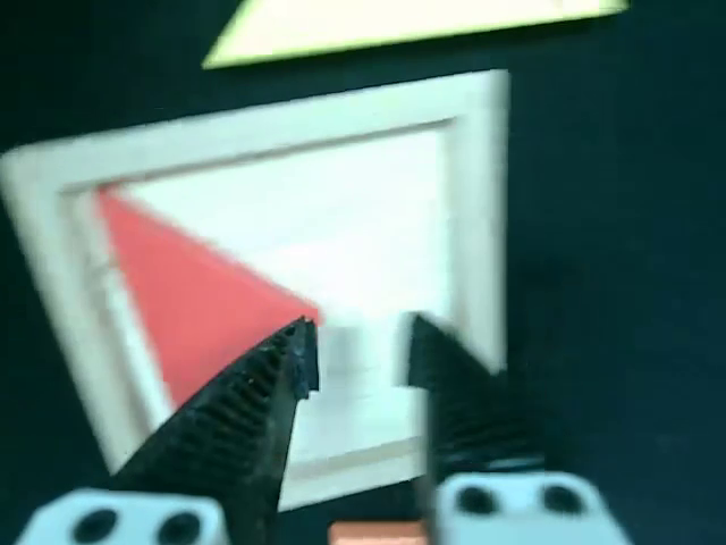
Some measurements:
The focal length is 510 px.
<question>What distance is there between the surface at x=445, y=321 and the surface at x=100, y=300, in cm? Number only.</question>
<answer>10.0</answer>
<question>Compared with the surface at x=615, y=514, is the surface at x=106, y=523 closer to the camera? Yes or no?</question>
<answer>Yes</answer>
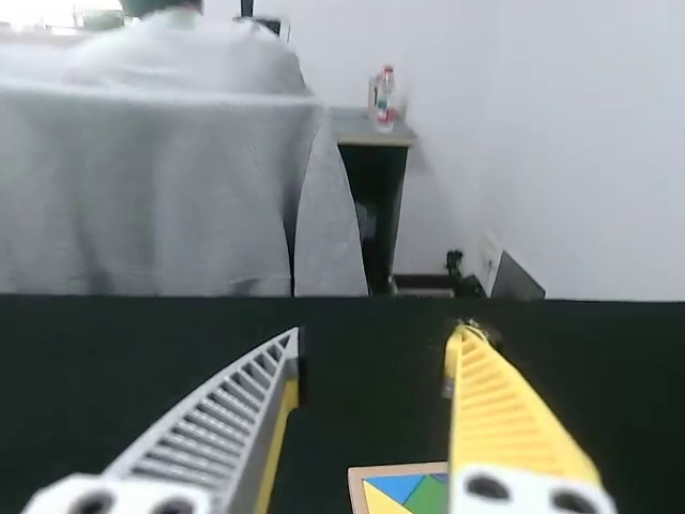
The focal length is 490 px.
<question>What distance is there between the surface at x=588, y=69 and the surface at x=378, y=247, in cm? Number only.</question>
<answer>107.7</answer>
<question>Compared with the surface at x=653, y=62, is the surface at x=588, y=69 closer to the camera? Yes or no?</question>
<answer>No</answer>
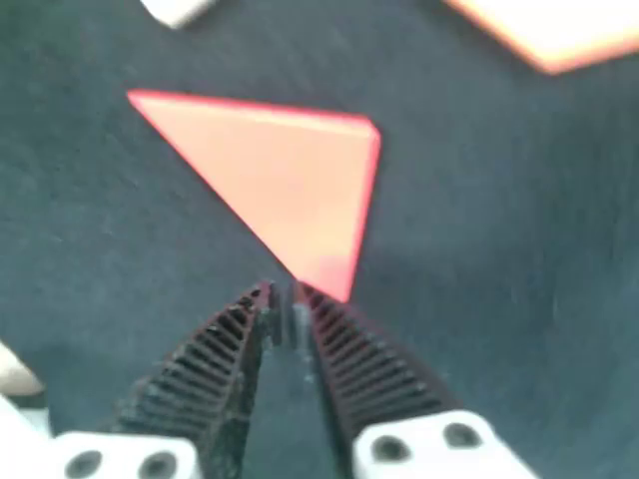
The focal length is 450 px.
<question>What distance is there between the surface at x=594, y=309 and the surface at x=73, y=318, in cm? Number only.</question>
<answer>19.2</answer>
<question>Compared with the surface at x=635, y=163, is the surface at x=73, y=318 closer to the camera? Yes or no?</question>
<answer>No</answer>
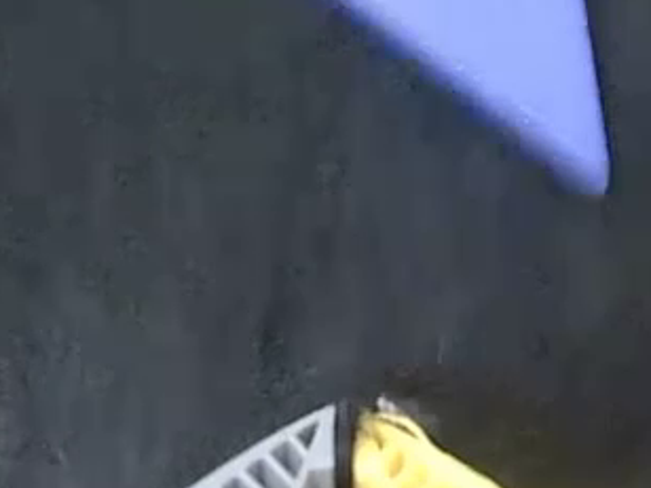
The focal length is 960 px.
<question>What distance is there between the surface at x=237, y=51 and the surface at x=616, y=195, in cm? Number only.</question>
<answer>5.9</answer>
